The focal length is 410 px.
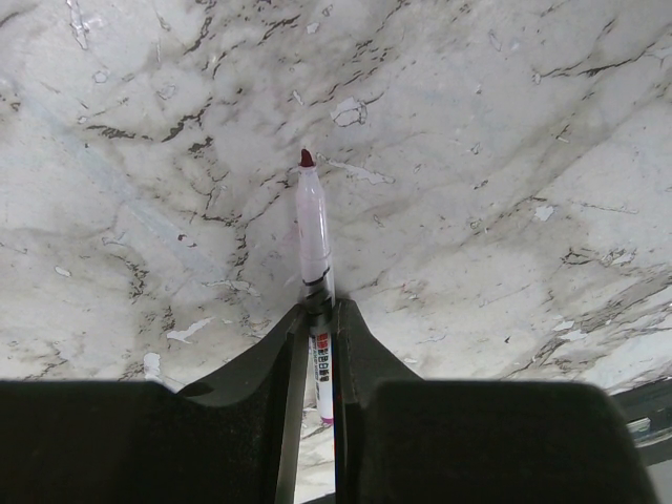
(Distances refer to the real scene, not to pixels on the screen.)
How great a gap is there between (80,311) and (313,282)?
0.260ft

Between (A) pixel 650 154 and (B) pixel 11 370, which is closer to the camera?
(A) pixel 650 154

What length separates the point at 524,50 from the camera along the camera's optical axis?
0.10m

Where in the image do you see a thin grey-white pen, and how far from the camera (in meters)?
[314, 226], 0.122 meters

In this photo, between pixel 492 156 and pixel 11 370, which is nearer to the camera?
pixel 492 156

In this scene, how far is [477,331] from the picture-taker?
170 mm

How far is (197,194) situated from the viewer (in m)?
0.11

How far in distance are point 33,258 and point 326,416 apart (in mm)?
132

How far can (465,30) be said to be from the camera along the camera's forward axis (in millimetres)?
93

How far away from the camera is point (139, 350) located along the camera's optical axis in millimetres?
154

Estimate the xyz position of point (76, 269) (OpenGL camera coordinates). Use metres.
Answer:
(-0.081, -0.004, -0.126)

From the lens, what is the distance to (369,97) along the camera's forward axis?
10.1 cm

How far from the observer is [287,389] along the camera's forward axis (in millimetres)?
86

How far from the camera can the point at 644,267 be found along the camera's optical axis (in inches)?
6.10

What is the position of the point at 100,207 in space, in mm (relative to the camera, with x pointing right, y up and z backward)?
(-66, 14, -113)

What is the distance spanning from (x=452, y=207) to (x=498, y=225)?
19 mm

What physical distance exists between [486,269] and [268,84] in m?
0.10

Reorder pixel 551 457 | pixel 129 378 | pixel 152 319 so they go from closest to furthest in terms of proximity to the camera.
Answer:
1. pixel 551 457
2. pixel 152 319
3. pixel 129 378
